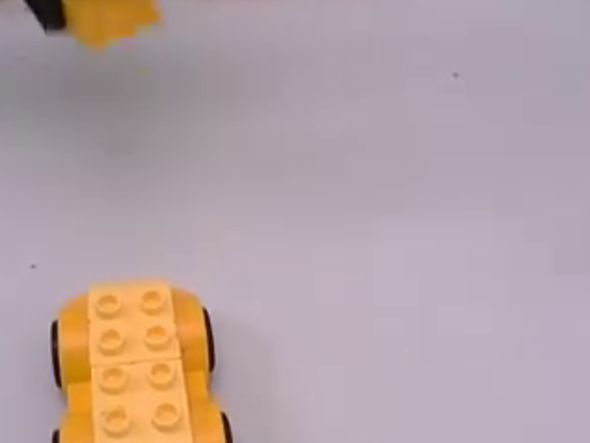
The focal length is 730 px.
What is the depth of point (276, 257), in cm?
34.2
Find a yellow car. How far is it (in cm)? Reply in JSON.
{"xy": [140, 442], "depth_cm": 23.3}
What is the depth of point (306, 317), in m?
0.32
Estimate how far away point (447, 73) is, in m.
0.45
